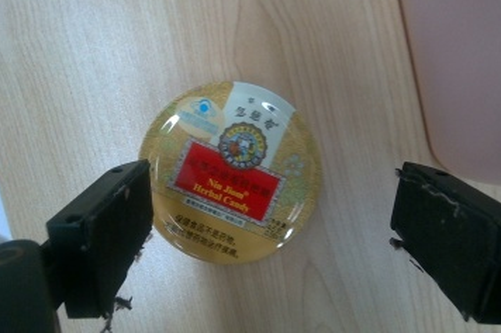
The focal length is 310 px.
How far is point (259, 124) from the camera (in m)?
0.12
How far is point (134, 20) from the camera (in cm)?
13.3
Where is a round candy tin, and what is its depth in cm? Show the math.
Location: (228, 148)
Edge pixels: (213, 83), (252, 260)
Apparent span = √((252 - 213)² + (260 - 83)²) = 181 px
Physical span ≈ 6.9 cm
Depth = focal length × physical span / apparent span = 310 × 6.9 / 181 = 11.8 cm
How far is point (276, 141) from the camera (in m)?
0.12
